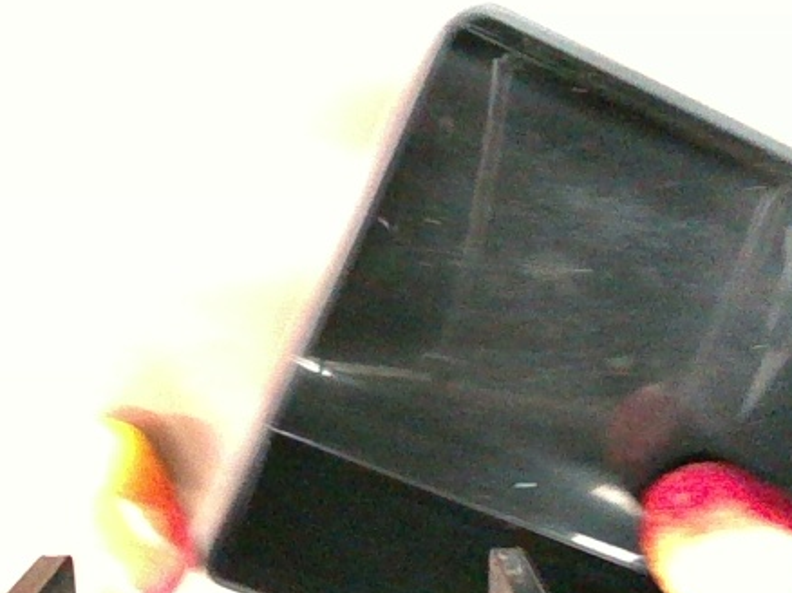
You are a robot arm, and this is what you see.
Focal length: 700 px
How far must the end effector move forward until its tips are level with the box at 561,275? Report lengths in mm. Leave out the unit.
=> 173
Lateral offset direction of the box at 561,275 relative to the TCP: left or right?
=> right
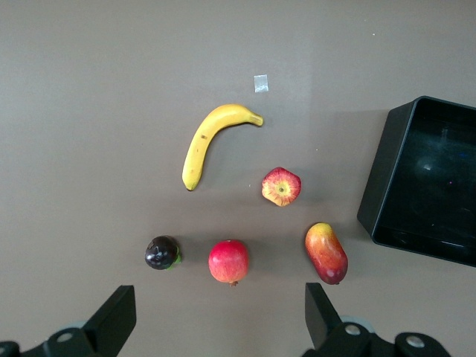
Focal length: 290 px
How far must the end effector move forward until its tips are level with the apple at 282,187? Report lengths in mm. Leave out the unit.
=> 331
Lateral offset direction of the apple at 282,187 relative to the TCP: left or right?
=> right
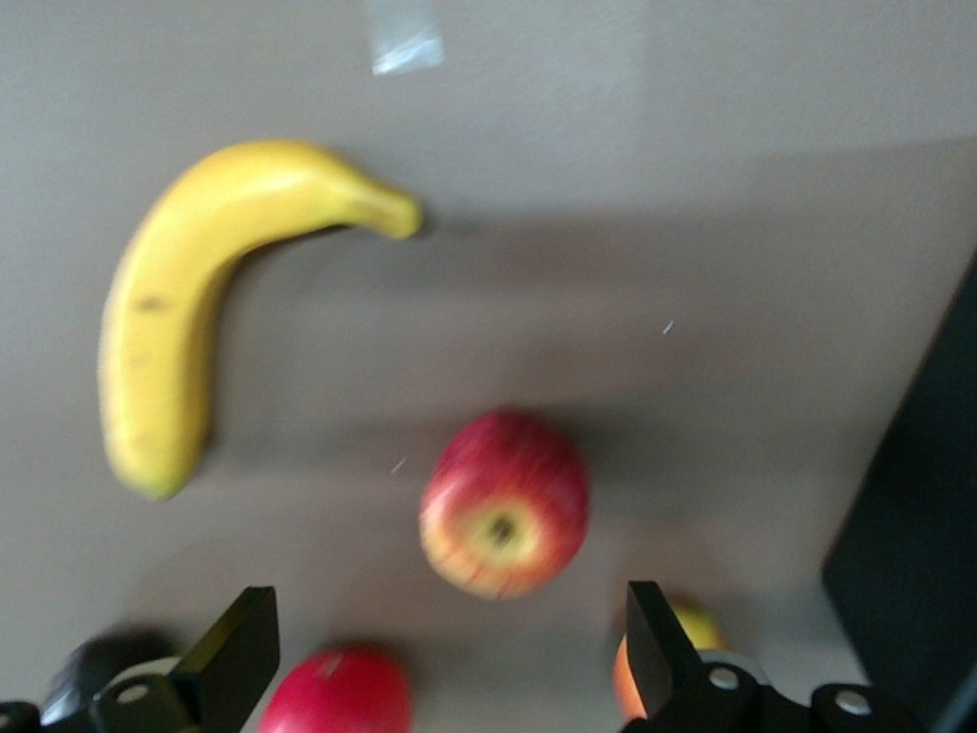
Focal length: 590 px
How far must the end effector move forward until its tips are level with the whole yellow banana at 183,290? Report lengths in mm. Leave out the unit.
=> 76
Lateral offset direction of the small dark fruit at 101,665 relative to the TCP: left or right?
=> left
